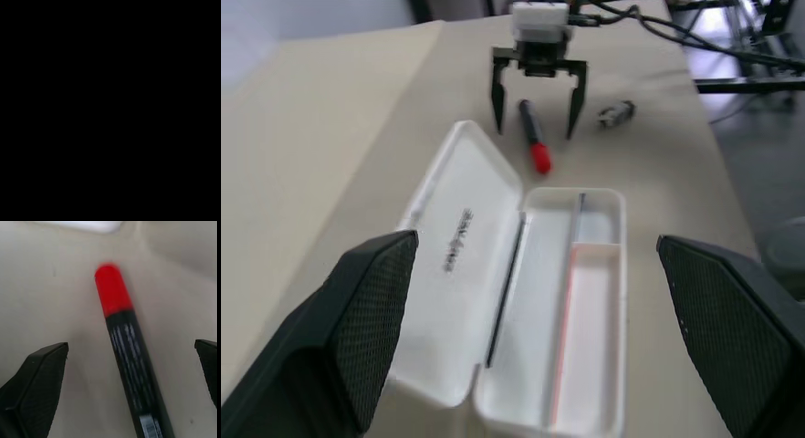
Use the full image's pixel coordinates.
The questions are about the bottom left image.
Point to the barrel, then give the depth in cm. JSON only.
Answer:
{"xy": [128, 354], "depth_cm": 10.2}

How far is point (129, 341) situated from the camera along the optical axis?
104mm

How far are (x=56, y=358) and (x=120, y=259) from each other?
0.271 ft

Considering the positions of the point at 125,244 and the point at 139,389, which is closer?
the point at 139,389

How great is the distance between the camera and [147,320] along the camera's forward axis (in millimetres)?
117

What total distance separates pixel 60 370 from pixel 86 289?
5.6 centimetres

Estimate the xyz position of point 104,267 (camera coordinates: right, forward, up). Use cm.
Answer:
(-0.2, 12.0, 4.0)

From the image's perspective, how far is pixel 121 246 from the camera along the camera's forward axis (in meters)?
0.132

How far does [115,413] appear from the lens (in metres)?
0.100

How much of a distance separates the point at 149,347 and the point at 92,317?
0.040m

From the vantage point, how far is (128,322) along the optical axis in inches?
4.21

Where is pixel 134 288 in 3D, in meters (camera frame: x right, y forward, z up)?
(0.017, 0.124, 0.027)

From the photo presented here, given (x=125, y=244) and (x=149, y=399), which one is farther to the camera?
(x=125, y=244)

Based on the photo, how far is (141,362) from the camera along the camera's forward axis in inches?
3.95

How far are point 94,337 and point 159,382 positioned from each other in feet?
0.149

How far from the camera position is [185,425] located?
0.320 ft

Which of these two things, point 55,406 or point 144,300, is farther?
point 144,300

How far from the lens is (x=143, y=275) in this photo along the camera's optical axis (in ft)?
0.417
